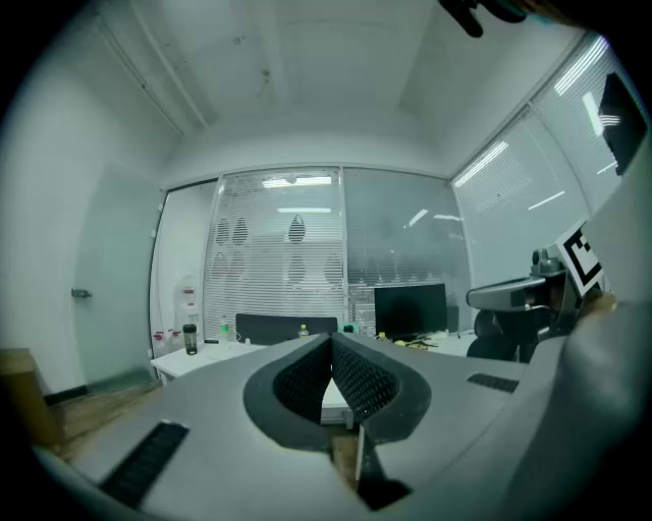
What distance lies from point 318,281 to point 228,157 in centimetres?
168.4

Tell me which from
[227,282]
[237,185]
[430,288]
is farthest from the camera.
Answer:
[237,185]

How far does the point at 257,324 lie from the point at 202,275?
2.194 feet

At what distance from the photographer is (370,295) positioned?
3.812ft

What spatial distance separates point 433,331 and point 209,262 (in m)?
1.95

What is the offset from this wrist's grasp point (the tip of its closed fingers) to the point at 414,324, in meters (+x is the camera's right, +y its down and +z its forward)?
(0.611, 0.401, 0.853)

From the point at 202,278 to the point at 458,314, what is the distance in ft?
7.44

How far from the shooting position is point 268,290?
3.853ft

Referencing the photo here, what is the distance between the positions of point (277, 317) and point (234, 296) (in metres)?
0.43

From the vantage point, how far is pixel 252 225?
1271mm

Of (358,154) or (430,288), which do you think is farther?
(358,154)

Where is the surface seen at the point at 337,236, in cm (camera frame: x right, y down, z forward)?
(8.9, -19.8, 126.0)

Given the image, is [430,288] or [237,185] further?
[237,185]

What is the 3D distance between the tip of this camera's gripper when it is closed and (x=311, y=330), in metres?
1.05

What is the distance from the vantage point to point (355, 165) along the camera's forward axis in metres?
1.35

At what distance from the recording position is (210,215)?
1226 millimetres

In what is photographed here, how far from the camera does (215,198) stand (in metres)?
1.26

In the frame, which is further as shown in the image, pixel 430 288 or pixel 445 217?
pixel 445 217

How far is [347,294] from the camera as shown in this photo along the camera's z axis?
113.4 centimetres

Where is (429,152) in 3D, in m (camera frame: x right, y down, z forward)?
(1.250, -1.326, 1.440)

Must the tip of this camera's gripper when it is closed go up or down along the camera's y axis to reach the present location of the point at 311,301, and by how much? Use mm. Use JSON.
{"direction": "down", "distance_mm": 268}

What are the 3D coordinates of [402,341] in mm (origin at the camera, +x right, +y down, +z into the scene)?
(530, 567, 938)

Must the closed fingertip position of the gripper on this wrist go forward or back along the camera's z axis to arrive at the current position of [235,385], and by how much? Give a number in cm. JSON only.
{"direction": "back", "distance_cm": 6.3}

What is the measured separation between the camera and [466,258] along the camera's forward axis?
1225 millimetres

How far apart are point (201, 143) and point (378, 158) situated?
2.26 metres

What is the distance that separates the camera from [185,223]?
1270mm

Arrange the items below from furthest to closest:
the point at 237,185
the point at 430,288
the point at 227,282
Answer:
1. the point at 237,185
2. the point at 227,282
3. the point at 430,288
